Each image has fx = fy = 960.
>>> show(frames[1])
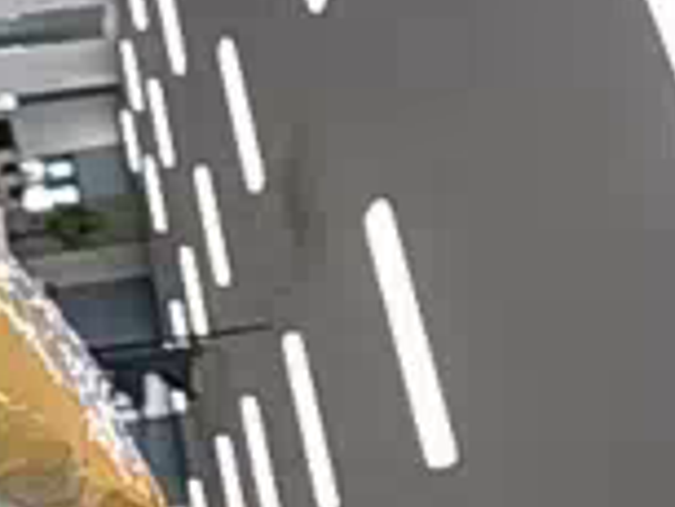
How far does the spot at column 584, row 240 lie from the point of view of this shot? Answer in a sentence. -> The spot at column 584, row 240 sits about 3.01 m away.
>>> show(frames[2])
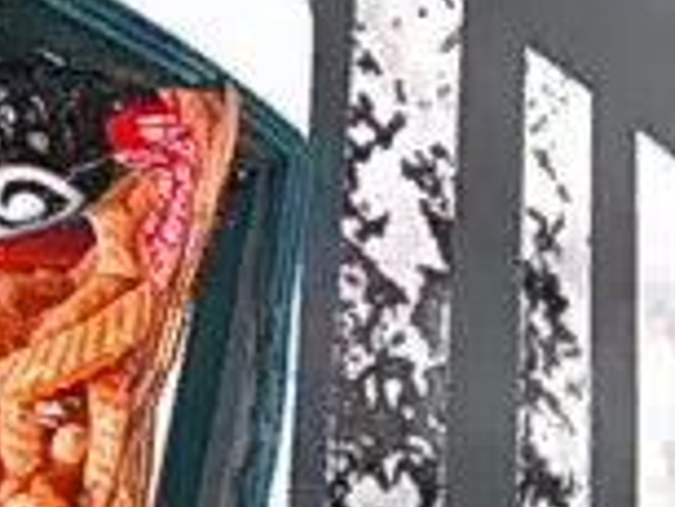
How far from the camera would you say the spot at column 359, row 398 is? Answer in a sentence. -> I'd say 1.87 m.
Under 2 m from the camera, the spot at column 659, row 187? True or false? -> false
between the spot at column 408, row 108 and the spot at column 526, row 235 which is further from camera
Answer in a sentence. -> The spot at column 526, row 235 is further away.
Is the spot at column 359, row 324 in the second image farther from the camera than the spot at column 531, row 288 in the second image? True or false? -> false
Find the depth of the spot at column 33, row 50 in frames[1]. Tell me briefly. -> Roughly 13.91 m.
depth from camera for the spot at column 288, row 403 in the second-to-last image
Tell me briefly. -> 7.38 m.
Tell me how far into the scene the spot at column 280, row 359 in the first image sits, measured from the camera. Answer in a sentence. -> I'd estimate 7.45 m.
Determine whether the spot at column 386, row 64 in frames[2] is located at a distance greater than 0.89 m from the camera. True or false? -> true
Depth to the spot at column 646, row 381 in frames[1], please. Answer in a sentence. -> The camera is 2.80 m from the spot at column 646, row 381 in frames[1].
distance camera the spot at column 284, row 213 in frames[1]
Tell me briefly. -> 6.61 m, roughly.
